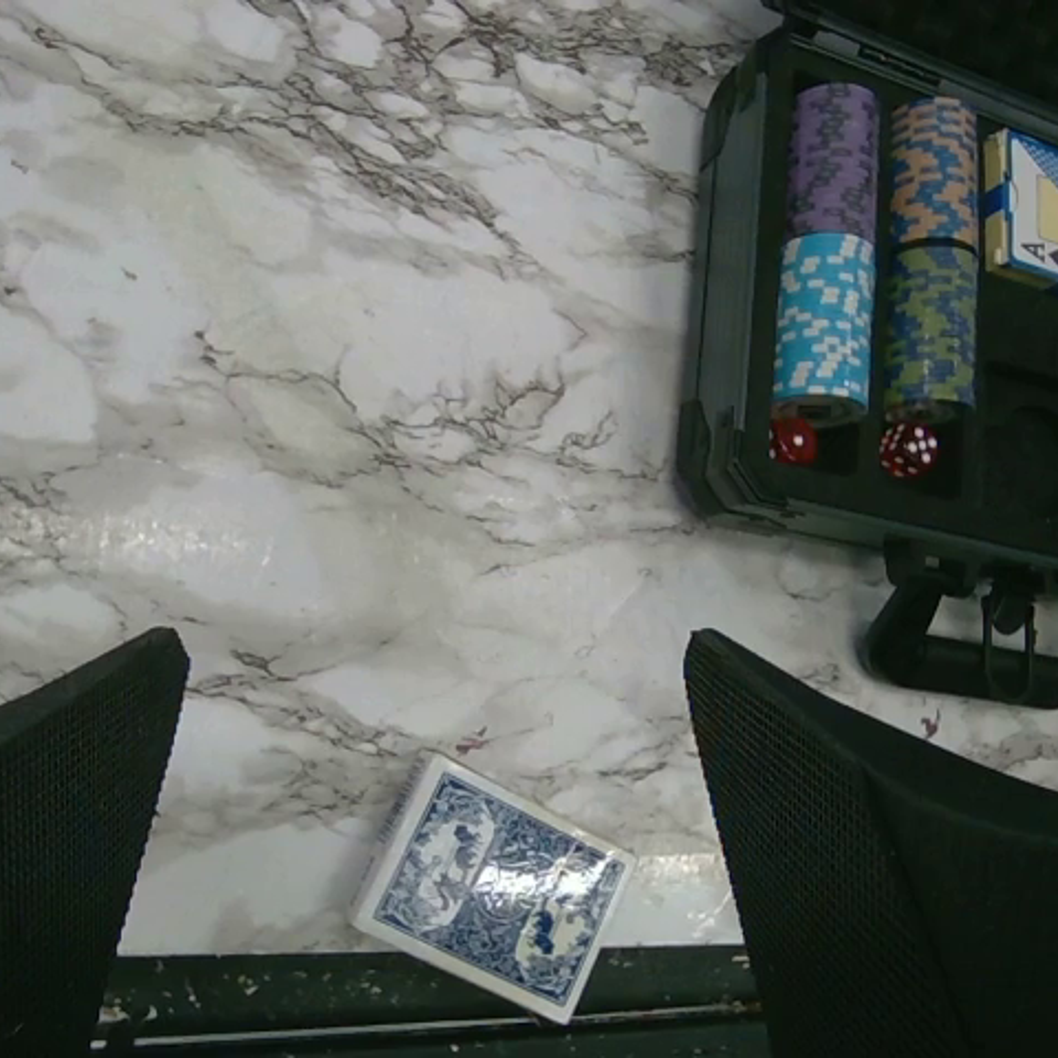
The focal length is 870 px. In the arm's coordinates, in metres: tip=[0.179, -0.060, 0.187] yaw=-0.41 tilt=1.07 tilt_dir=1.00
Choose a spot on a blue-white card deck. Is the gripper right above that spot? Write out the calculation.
Blue-white card deck: at (492, 891)
Going straight down, the gripper lands at: (310, 673)
Error right in the image ≈ 0.065 m
Error up in the image ≈ -0.077 m
Image right, in the arm's axes = (cos(yaw), sin(yaw)) = (cos(-0.41), sin(-0.41)) = (0.917, -0.399)
Image up, in the arm's axes = (-sin(yaw), cos(yaw)) = (0.399, 0.917)
Move = error right × image right + error up × image up = 0.065 × (0.917, -0.399) + (-0.077) × (0.399, 0.917) = (0.029, -0.097) m
Target = tip + move = (0.179, -0.060) + (0.029, -0.097) = (0.208, -0.157) m
Distance to move = √(0.029² + (-0.097)²) = 0.101 m
Lined up (within 0.02 m)? 0.101 ≥ 0.02, so no
